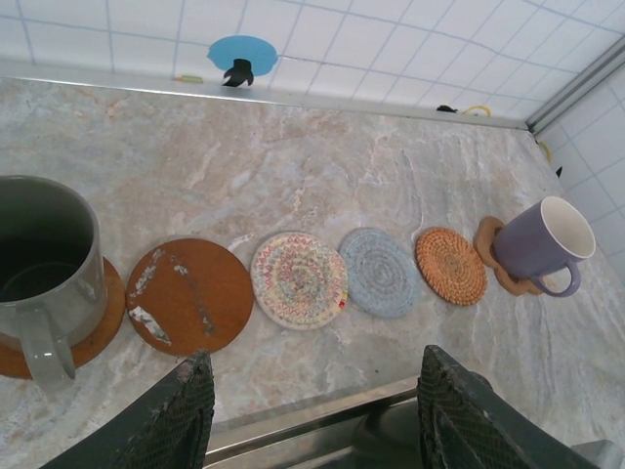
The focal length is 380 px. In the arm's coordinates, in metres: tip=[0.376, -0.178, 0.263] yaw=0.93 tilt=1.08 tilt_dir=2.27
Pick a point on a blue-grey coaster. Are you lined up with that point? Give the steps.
Blue-grey coaster: pixel (385, 287)
Where the gripper would land if it went straight down: (190, 437)
Gap right in the picture ≈ 0.188 m
Gap up in the picture ≈ 0.153 m
Picture right, in the arm's axes = (cos(yaw), sin(yaw)) = (cos(0.93), sin(0.93)) = (0.598, 0.802)
Picture up, in the arm's axes = (-sin(yaw), cos(yaw)) = (-0.802, 0.598)
Move = gap right × picture right + gap up × picture up = 0.188 × (0.598, 0.802) + 0.153 × (-0.802, 0.598) = (-0.010, 0.242) m
Target = tip + move = (0.376, -0.178) + (-0.010, 0.242) = (0.366, 0.064) m
Length of the move = √((-0.010)² + 0.242²) = 0.242 m
Lined up (within 0.02 m)? 0.242 ≥ 0.02, so no
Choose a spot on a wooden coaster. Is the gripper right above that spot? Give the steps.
Wooden coaster: pixel (189, 298)
Where the gripper would land if it went straight down: (190, 437)
Gap right in the picture ≈ -0.017 m
Gap up in the picture ≈ 0.108 m
Picture right, in the arm's axes = (cos(yaw), sin(yaw)) = (cos(0.93), sin(0.93)) = (0.598, 0.802)
Picture up, in the arm's axes = (-sin(yaw), cos(yaw)) = (-0.802, 0.598)
Move = gap right × picture right + gap up × picture up = -0.017 × (0.598, 0.802) + 0.108 × (-0.802, 0.598) = (-0.097, 0.051) m
Target = tip + move = (0.376, -0.178) + (-0.097, 0.051) = (0.279, -0.127) m
Length of the move = √((-0.097)² + 0.051²) = 0.110 m
Lined up (within 0.02 m)? 0.110 ≥ 0.02, so no
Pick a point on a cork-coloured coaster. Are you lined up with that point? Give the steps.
Cork-coloured coaster: pixel (450, 264)
Where the gripper would land if it went straight down: (190, 437)
Gap right in the picture ≈ 0.291 m
Gap up in the picture ≈ 0.201 m
Picture right, in the arm's axes = (cos(yaw), sin(yaw)) = (cos(0.93), sin(0.93)) = (0.598, 0.802)
Picture up, in the arm's axes = (-sin(yaw), cos(yaw)) = (-0.802, 0.598)
Move = gap right × picture right + gap up × picture up = 0.291 × (0.598, 0.802) + 0.201 × (-0.802, 0.598) = (0.013, 0.354) m
Target = tip + move = (0.376, -0.178) + (0.013, 0.354) = (0.389, 0.176) m
Length of the move = √(0.013² + 0.354²) = 0.354 m
Lined up (within 0.02 m)? 0.354 ≥ 0.02, so no
